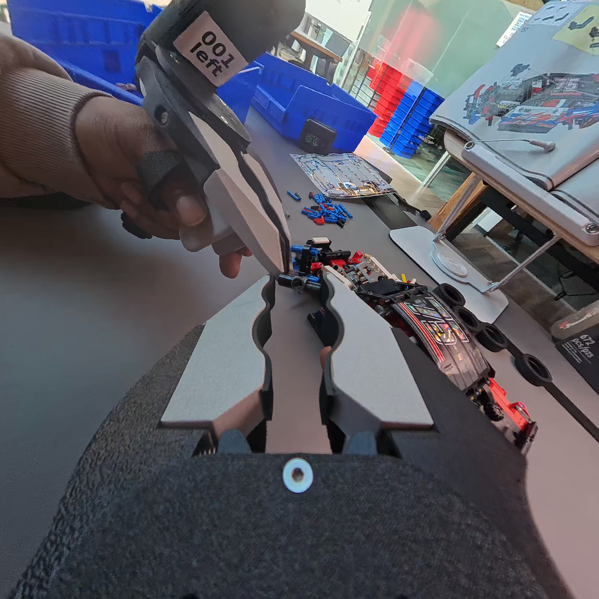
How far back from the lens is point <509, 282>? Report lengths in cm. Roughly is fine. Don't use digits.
Two hundred sixty centimetres
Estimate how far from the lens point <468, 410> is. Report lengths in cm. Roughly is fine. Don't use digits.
Seven centimetres
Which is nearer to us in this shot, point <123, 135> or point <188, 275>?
Point <123, 135>
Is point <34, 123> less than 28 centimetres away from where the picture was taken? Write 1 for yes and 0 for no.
1
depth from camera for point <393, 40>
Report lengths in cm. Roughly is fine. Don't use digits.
Three hundred ninety-six centimetres
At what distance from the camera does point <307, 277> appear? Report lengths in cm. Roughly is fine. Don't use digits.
Fourteen centimetres
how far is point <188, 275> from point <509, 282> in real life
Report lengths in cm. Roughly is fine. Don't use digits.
Three hundred twenty-eight centimetres
